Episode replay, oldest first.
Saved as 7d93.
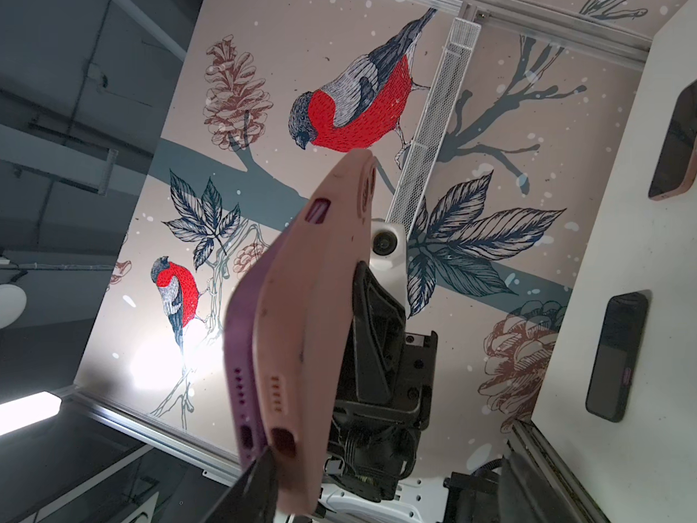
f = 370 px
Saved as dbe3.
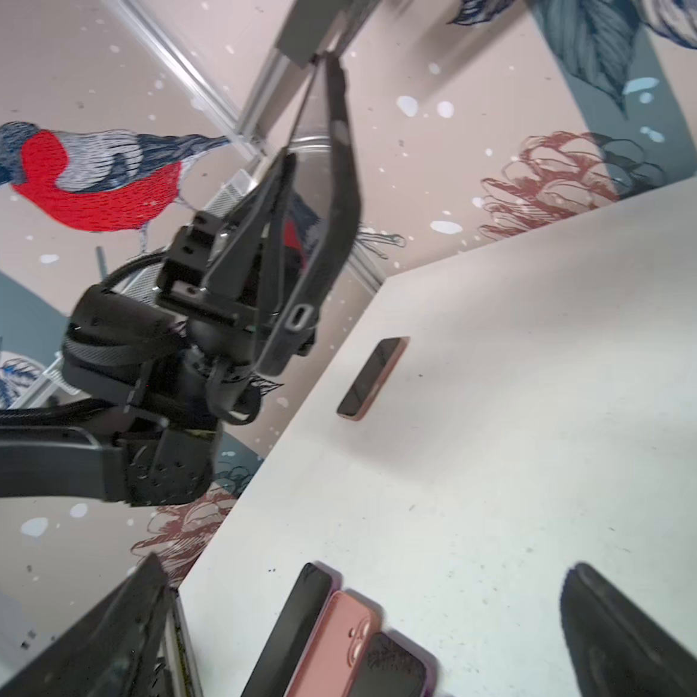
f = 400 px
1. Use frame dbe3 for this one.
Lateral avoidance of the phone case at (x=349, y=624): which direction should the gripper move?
Right
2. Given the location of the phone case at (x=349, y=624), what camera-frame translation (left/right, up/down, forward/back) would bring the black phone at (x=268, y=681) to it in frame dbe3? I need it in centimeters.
8.2 centimetres to the right, then 7.0 centimetres up, then 2.5 centimetres back
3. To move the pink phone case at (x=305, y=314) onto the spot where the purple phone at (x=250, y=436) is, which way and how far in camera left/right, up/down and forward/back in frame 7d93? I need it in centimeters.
1.6 centimetres to the left, then 3.0 centimetres down, then 0.7 centimetres forward
